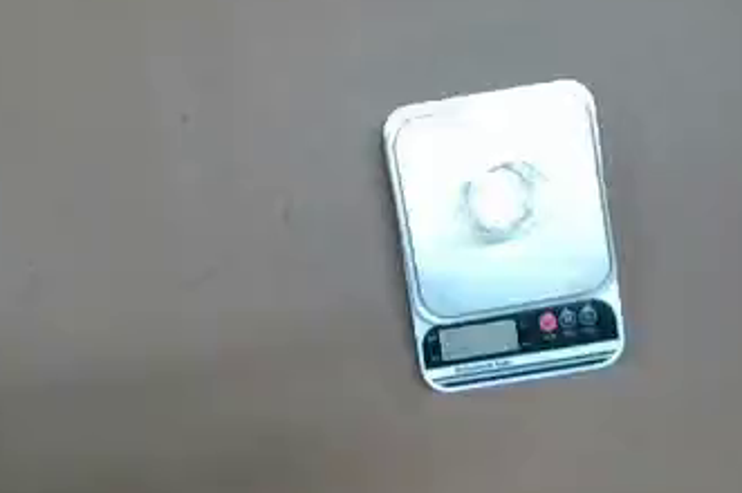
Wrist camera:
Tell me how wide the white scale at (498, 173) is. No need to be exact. That'd be about 14 centimeters.
